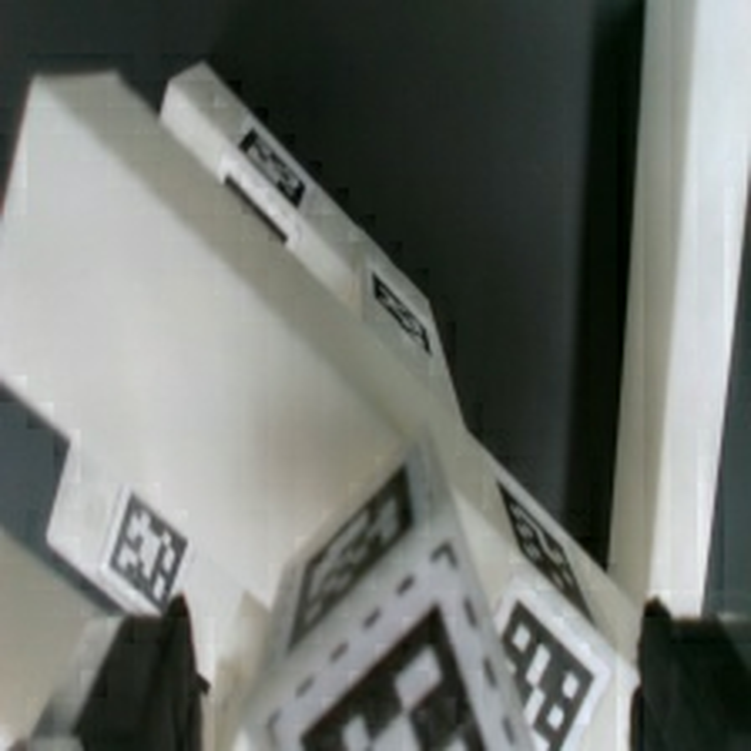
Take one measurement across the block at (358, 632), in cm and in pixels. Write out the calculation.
Real span ≈ 2.8 cm
Edge pixels: (269, 661), (480, 594)
Span in pixels = √((480 − 269)² + (661 − 594)²) = 221 px
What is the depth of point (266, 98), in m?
0.179
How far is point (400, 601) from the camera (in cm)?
6.1
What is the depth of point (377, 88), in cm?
18.0
